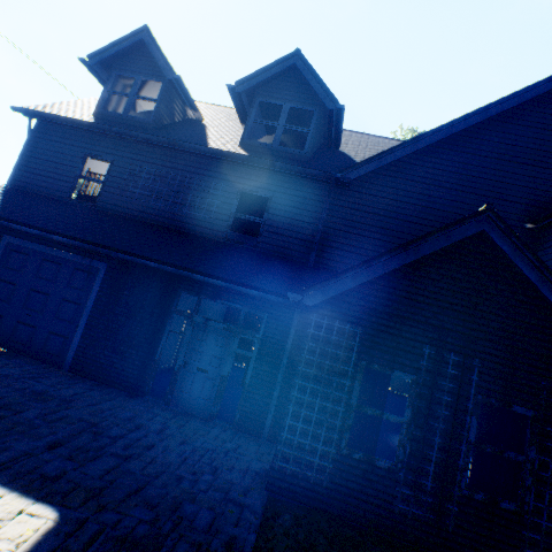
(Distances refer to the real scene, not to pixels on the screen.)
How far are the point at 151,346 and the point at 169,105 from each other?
769cm

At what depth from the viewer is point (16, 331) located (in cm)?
1052

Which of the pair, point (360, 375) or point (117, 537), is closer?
point (117, 537)

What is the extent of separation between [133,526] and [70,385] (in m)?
5.35

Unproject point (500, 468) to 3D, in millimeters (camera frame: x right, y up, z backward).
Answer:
(3942, -3332, -6788)

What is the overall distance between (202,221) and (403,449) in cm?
717

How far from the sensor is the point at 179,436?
804 cm

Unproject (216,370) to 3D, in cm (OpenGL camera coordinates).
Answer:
(-152, -239, -977)

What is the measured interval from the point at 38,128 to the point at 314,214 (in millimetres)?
9219

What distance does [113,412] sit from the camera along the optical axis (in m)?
8.28

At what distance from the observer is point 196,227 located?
10262mm

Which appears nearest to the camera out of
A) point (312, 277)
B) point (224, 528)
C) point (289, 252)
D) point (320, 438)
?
point (224, 528)

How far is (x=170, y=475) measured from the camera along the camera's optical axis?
634 cm

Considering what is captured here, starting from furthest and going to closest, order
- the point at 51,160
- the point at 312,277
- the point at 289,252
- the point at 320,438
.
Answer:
the point at 51,160, the point at 289,252, the point at 312,277, the point at 320,438

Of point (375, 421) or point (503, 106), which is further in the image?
point (503, 106)

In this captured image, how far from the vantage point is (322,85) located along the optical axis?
32.7 ft

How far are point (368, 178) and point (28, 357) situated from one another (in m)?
10.5

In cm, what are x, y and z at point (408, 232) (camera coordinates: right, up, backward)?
(349, 116, -956)

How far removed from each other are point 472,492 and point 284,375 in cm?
442

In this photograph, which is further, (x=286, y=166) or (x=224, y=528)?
(x=286, y=166)

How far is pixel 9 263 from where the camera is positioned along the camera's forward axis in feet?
35.5

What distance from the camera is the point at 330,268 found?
9.67m

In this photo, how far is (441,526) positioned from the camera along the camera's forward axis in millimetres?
6415
